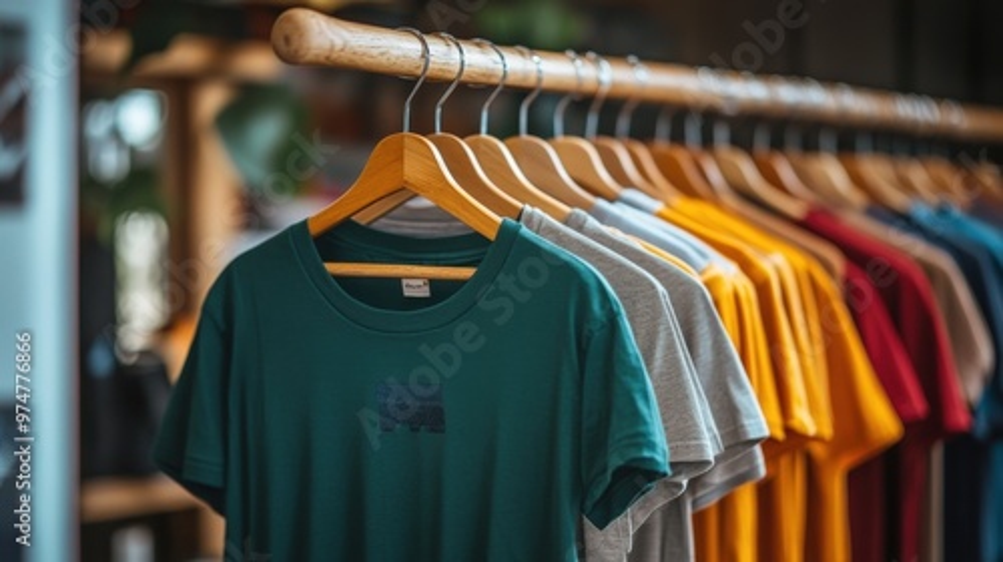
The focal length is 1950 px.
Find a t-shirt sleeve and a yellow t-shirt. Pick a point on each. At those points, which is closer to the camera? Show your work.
T-shirt sleeve: pixel (616, 424), depth ≈ 203.6 cm
Yellow t-shirt: pixel (769, 318), depth ≈ 238.0 cm
Depths: 203.6 < 238.0
Closer: t-shirt sleeve
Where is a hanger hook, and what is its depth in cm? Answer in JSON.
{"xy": [420, 79], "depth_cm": 218.6}
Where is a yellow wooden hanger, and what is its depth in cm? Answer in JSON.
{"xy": [412, 177], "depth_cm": 215.1}
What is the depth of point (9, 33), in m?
3.10
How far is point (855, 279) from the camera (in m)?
2.58
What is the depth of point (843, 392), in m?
2.49
